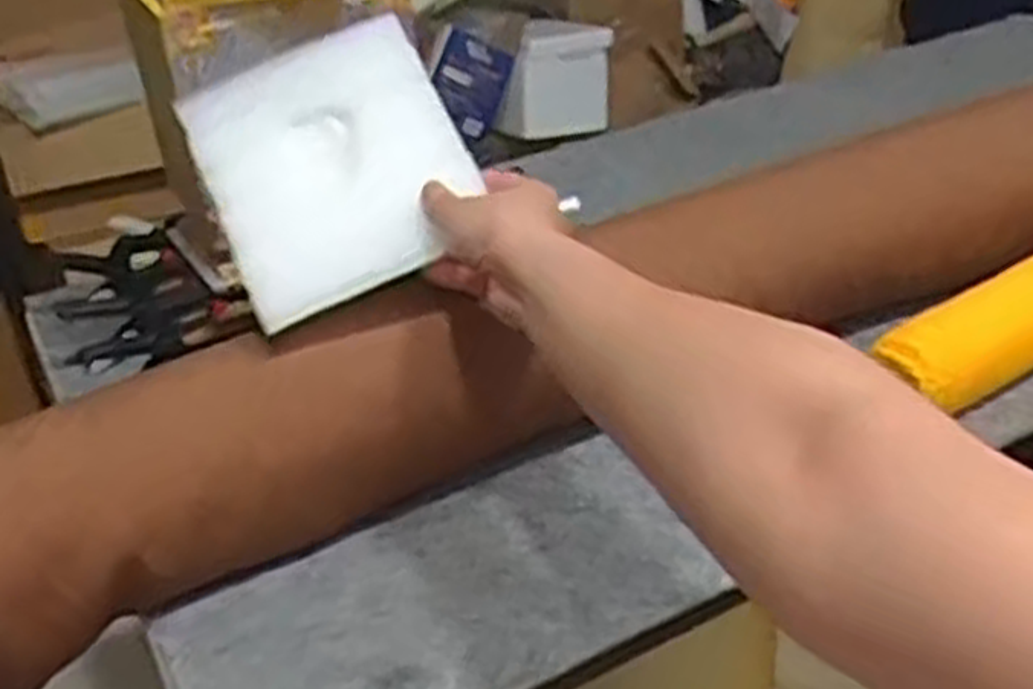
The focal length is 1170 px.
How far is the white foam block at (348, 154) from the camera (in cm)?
71.5
